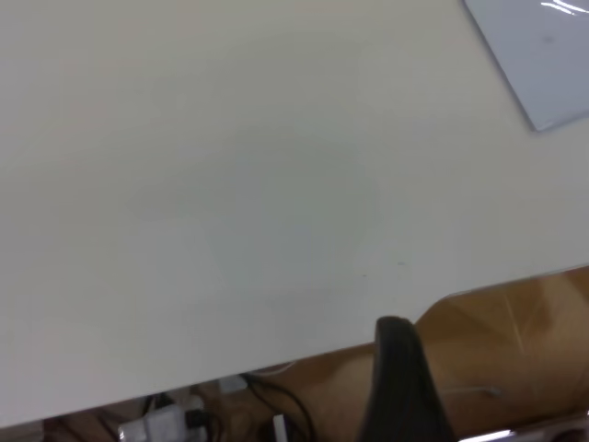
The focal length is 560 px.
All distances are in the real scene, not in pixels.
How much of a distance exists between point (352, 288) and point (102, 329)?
8.70 inches

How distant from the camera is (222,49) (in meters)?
0.562

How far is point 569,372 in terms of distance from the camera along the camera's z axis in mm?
1133

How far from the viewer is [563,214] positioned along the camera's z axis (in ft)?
1.636

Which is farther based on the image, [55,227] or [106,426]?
[106,426]

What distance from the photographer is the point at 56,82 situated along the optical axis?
565 millimetres

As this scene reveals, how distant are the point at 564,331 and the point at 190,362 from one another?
3.018 feet

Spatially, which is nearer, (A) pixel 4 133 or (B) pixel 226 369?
(B) pixel 226 369

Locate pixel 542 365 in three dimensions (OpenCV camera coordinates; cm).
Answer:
(48.3, 27.5, 113.9)

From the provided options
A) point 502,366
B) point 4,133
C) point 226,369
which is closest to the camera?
point 226,369

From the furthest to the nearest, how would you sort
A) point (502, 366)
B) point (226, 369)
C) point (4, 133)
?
point (502, 366)
point (4, 133)
point (226, 369)

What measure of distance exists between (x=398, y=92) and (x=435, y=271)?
0.175 meters

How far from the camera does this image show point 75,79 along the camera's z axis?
0.564 meters

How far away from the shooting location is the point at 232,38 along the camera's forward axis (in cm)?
56.5

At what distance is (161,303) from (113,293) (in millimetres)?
45

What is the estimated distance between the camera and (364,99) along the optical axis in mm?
538

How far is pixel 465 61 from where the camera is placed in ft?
1.773

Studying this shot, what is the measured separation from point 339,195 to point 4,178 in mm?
319

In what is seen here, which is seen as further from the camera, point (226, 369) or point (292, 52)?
point (292, 52)

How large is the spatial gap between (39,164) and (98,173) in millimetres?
60

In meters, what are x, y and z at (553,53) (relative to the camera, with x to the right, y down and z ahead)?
(0.237, -0.163, 0.534)

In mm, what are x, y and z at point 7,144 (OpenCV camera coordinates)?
(-284, -81, 552)

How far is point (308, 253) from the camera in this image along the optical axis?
50.2 cm
